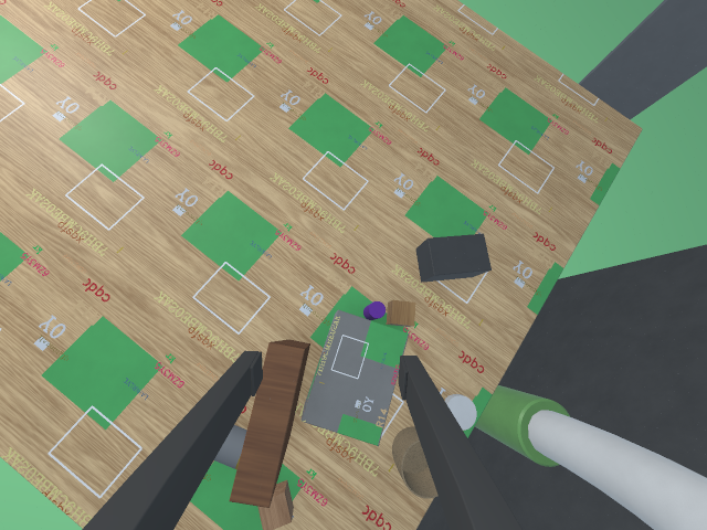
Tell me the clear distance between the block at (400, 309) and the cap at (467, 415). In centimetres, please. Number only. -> 12
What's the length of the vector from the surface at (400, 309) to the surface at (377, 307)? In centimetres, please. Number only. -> 4
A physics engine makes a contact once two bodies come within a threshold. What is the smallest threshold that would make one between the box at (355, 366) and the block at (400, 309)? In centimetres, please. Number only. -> 1
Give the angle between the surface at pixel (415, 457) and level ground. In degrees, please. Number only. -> 0
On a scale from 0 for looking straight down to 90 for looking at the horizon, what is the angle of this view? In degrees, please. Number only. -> 14
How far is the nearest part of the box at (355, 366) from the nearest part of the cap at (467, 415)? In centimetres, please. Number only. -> 10
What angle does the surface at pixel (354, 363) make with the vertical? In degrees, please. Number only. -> 90
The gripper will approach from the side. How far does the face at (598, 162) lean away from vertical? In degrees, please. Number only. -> 90
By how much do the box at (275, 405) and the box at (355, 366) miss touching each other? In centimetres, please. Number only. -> 1
